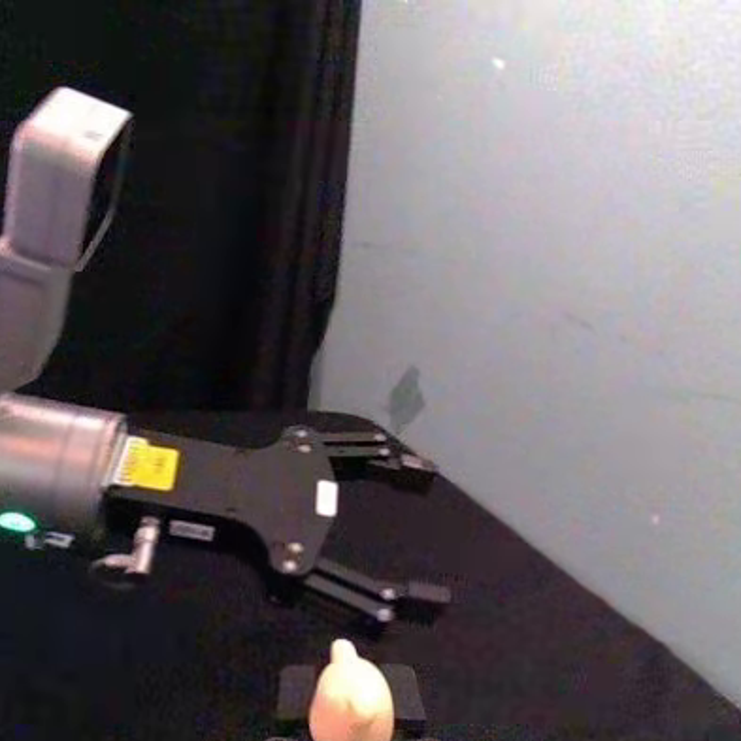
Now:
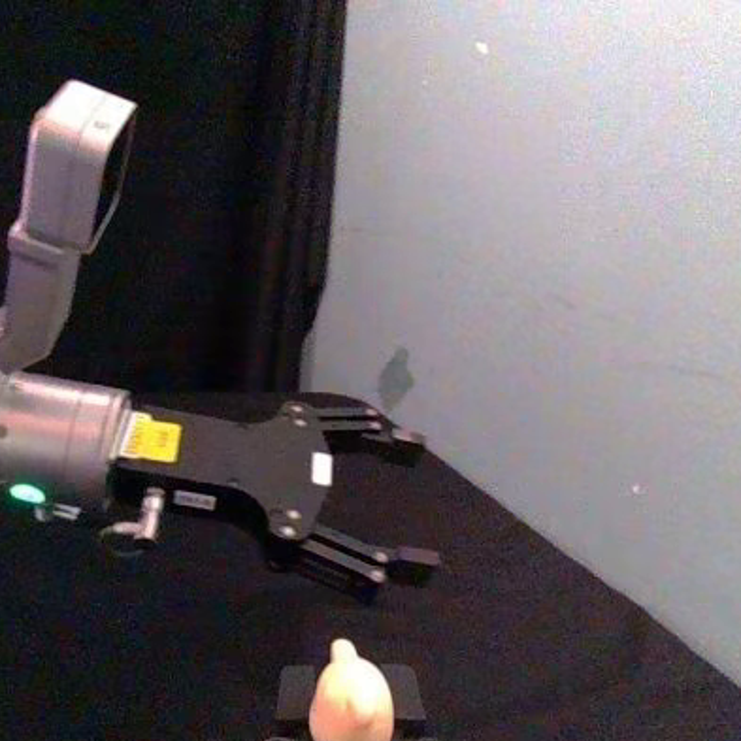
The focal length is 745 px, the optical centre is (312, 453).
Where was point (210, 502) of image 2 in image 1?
[208, 533]
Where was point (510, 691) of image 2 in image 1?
[522, 731]
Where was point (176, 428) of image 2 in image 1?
[173, 454]
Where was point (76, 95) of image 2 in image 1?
[65, 103]
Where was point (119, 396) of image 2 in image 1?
[114, 420]
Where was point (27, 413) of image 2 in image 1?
[15, 438]
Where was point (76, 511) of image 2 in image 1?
[69, 539]
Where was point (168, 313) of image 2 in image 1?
[174, 328]
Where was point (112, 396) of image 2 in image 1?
[106, 420]
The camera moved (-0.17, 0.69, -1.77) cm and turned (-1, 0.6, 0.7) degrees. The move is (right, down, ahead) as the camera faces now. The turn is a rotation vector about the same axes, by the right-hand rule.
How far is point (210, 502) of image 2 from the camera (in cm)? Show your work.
Match in image 1: (208, 533)
Lens distortion: small
With the camera's turn undone = (208, 533) rotated by (1, -0.6, -0.7) degrees = (201, 521)
Shift in y = 521 - 502 = 19 px
Pixels from centre = 521 - 453 = 68 px
Depth = (focal length * move down - pixels from centre * move ahead) / shift = (745 * 0.69 - 68 * (-1.77)) / 19 = (514.05 - (-120.36)) / 19 = 634.41 / 19 = 33.4 cm
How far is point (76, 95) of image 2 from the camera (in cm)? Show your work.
Match in image 1: (65, 103)
Lens distortion: small
With the camera's turn undone = (65, 103) rotated by (1, -0.6, -0.7) degrees = (50, 89)
Shift in x = 50 - 76 = -26 px
Pixels from centre = 50 - 312 = -262 px
Depth = (focal length * move right - pixels from centre * move ahead) / shift = (745 * (-0.17) - (-262) * (-1.77)) / (-26) = (-126.65 - 463.74) / (-26) = -590.39 / (-26) = 22.7 cm
